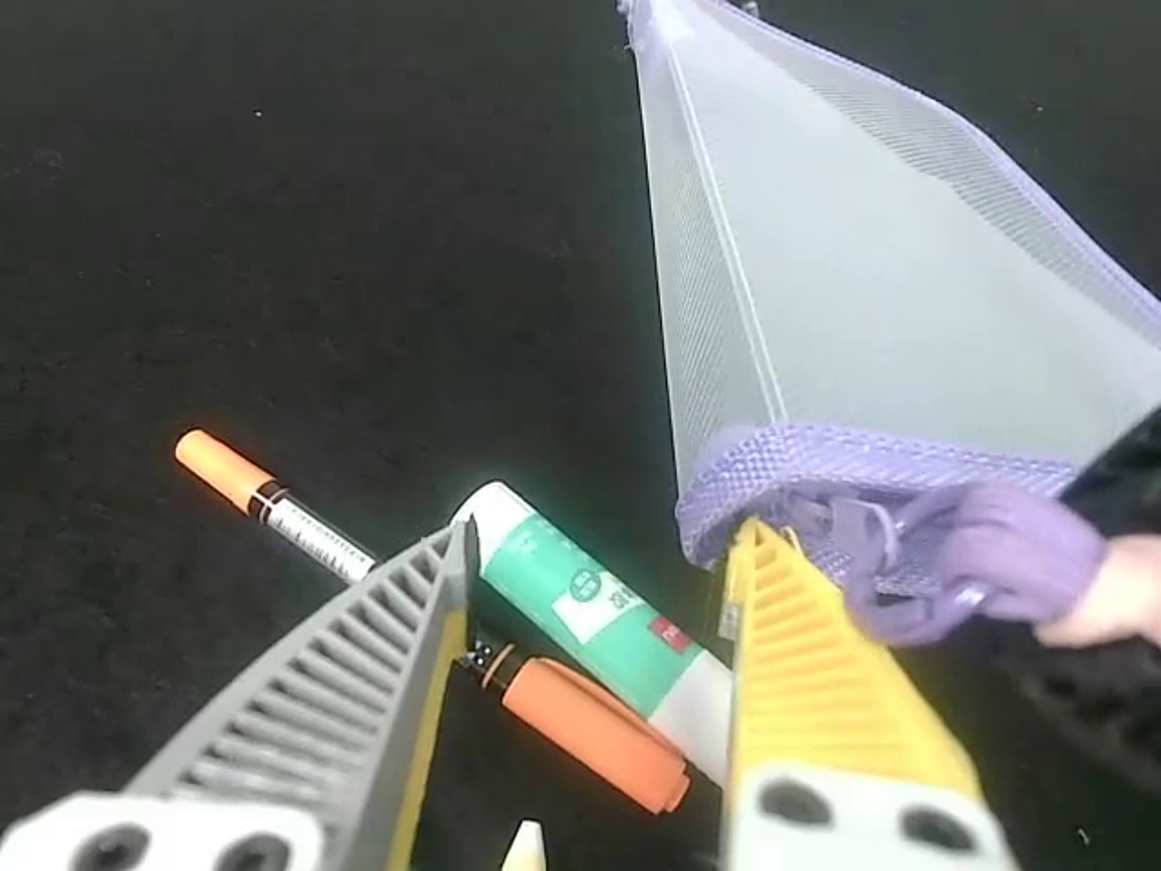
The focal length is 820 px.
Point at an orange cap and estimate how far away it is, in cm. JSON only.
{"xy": [204, 454], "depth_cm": 21.2}
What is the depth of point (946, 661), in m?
0.198
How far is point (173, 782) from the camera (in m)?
0.077
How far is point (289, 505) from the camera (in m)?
0.206
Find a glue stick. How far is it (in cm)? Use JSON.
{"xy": [639, 654], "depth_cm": 18.1}
